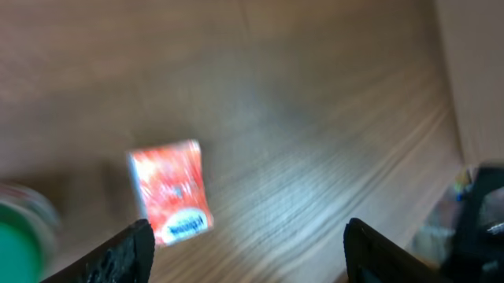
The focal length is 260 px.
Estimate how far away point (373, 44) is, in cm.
39.6
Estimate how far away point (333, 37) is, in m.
0.346
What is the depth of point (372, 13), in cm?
39.8
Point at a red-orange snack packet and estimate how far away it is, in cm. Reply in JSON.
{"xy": [165, 165], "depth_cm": 19.5}
